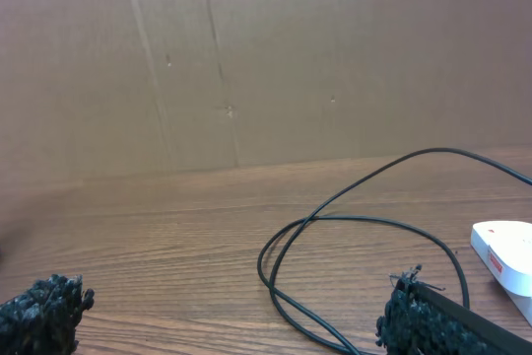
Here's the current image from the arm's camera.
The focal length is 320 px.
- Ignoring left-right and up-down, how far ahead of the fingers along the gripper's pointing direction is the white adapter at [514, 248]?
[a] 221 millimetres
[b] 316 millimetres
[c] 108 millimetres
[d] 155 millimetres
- [d] 155 millimetres
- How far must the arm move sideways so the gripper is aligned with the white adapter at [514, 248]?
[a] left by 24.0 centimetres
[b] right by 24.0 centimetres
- [b] right by 24.0 centimetres
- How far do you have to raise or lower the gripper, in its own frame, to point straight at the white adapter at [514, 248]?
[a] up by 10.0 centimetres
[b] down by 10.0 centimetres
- [b] down by 10.0 centimetres
